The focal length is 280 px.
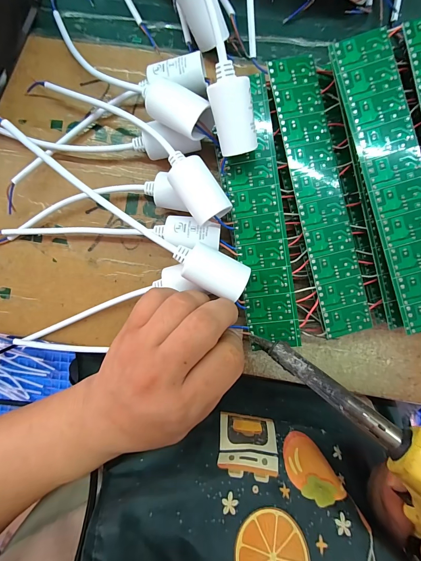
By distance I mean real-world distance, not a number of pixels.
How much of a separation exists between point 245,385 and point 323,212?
17.2 centimetres

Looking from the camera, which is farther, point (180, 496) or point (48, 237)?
point (48, 237)

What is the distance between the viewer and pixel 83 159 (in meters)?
0.24

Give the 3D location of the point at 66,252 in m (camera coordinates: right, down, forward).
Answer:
(-0.126, -0.026, 0.249)

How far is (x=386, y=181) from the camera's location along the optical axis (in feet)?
0.60

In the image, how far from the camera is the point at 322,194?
7.85 inches

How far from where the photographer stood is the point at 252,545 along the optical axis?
17.9cm

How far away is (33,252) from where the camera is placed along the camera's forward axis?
0.25 meters

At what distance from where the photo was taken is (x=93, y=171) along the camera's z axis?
0.782ft

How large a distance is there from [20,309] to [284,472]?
0.825 feet

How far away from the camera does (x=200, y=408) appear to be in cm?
16.6

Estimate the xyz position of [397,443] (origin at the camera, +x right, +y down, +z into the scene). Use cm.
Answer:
(10.4, 9.0, 15.9)

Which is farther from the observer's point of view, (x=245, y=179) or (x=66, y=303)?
(x=66, y=303)

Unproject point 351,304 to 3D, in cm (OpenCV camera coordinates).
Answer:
(10.6, 1.7, 20.8)

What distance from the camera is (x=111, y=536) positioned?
0.18 metres

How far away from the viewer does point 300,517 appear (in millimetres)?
190

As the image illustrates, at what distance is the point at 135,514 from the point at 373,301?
0.718ft

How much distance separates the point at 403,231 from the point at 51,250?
0.914 feet

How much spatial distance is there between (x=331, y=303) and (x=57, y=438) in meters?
0.21

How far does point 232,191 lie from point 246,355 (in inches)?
5.48

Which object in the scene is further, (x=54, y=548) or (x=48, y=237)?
(x=48, y=237)
